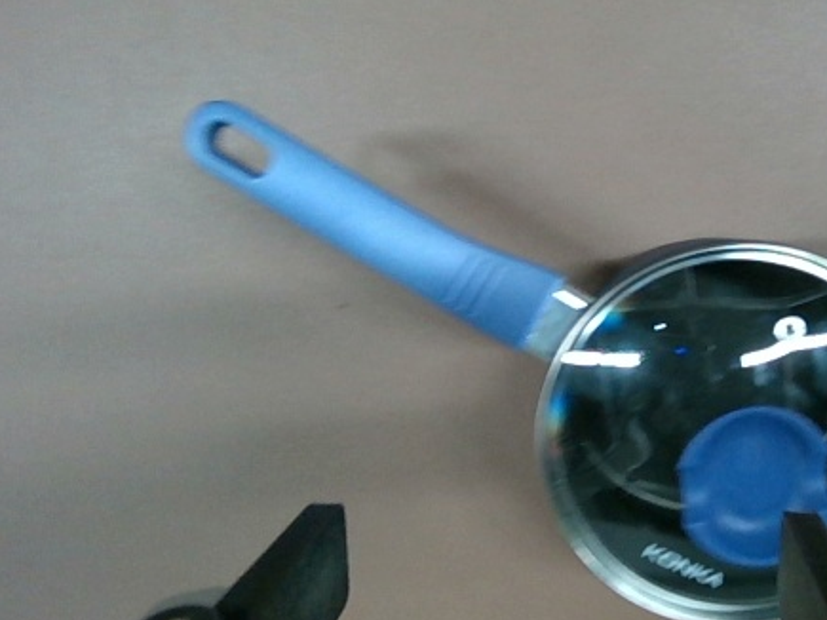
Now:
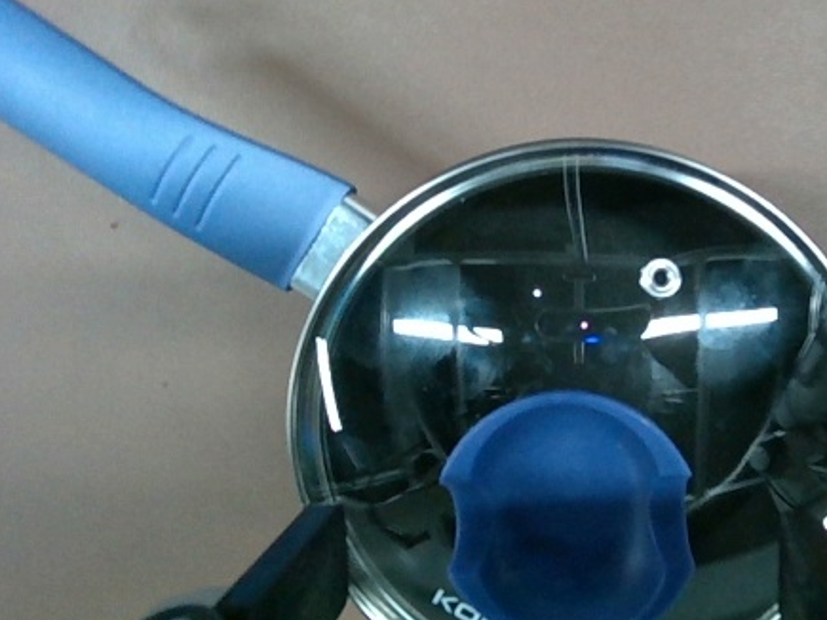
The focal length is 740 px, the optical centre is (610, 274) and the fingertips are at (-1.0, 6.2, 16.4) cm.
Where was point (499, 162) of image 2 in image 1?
[676, 257]
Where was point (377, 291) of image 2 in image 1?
[597, 350]
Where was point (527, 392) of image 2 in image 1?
[717, 408]
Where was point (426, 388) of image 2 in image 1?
[631, 410]
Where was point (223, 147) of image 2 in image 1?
[487, 260]
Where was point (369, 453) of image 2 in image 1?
[591, 456]
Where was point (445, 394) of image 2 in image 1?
[645, 413]
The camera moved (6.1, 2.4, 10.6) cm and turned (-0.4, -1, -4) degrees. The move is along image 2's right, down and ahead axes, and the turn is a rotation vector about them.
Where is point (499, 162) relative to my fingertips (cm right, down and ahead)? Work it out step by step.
Same point in image 1: (676, 257)
Lens distortion: small
With the camera's turn undone = (676, 257) rotated by (0.4, 1, 4) degrees = (690, 257)
Shift in x = 690 − 499 = 191 px
Pixels from centre = 690 − 610 = 80 px
Depth = (focal length × move right − pixels from centre × move ahead) ÷ shift = (740 × 6.1 − 80 × 10.6) ÷ 191 = (4514 − 848) ÷ 191 = 3666 ÷ 191 = 19.2 cm
Right of the camera = (x − centre x) × depth ÷ focal length = (499 − 610) × 19.2 ÷ 740 = -2.9 cm
Down from the camera = (y − centre y) × depth ÷ focal length = (162 − 274) × 19.2 ÷ 740 = -2.9 cm
Offset = (right, down, depth) − fingertips = (-2.9, -2.9, 19.2) − (-1.0, 6.2, 16.4) = (-1.9, -9.1, 2.8) cm
Would closing now pinch that exact spot? no
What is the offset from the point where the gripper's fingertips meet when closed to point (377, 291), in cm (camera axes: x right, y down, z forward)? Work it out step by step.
Same point in image 1: (597, 350)
Lens distortion: small
With the camera's turn undone = (597, 350) rotated by (0.4, 1, 4) degrees = (605, 344)
Shift in x = 605 − 377 = 228 px
Pixels from centre = 605 − 610 = -5 px
Depth = (focal length × move right − pixels from centre × move ahead) ÷ shift = (740 × 6.1 − (-5) × 10.6) ÷ 228 = (4514 − (-53)) ÷ 228 = 4567 ÷ 228 = 20.0 cm
Right of the camera = (x − centre x) × depth ÷ focal length = (377 − 610) × 20.0 ÷ 740 = -6.3 cm
Down from the camera = (y − centre y) × depth ÷ focal length = (291 − 274) × 20.0 ÷ 740 = 0.5 cm
Offset = (right, down, depth) − fingertips = (-6.3, 0.5, 20.0) − (-1.0, 6.2, 16.4) = (-5.3, -5.7, 3.6) cm
Would closing now pinch that exact spot? no
